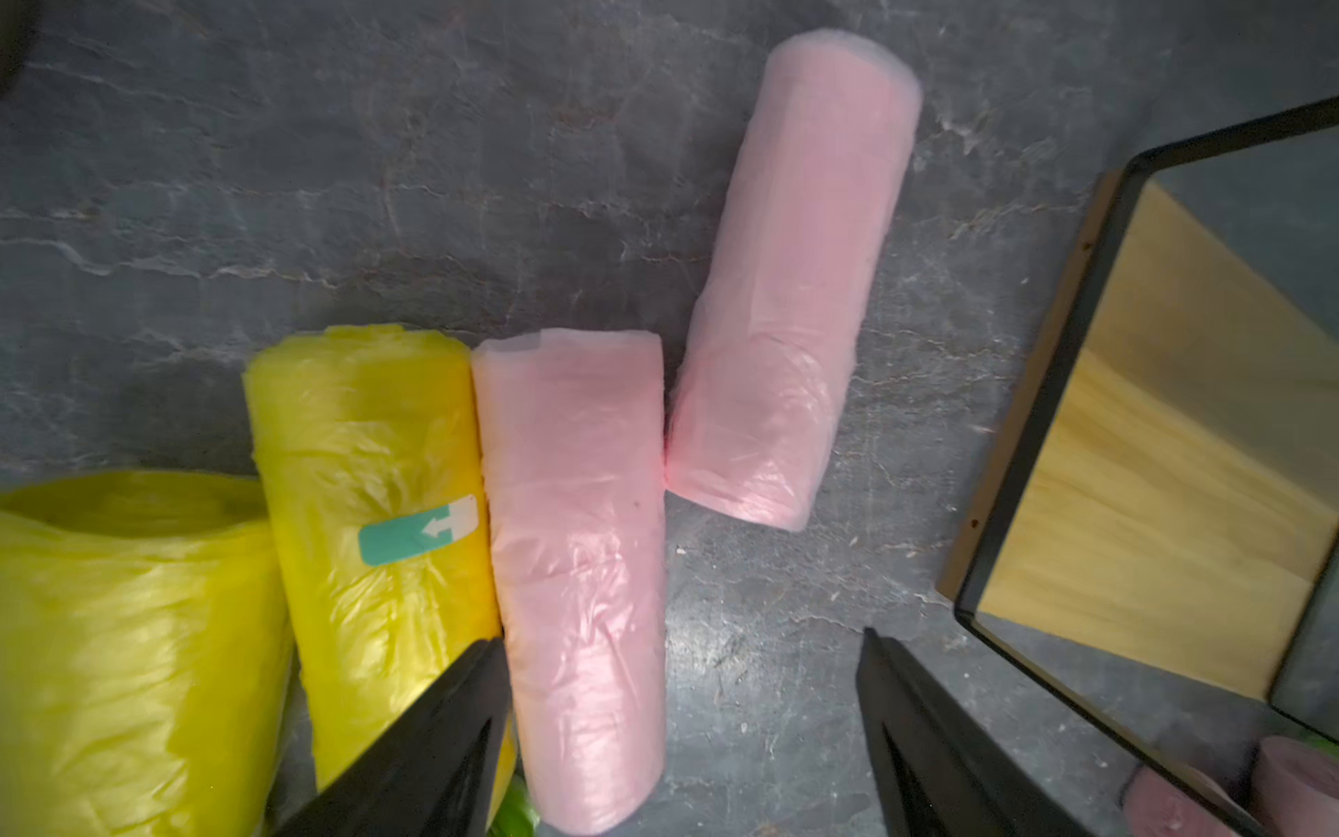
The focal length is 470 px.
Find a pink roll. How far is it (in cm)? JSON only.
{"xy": [769, 364], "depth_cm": 13.7}
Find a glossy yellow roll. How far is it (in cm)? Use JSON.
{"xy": [360, 399], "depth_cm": 11.3}
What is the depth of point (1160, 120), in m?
0.221
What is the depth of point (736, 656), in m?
0.201
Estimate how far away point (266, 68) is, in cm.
13.0
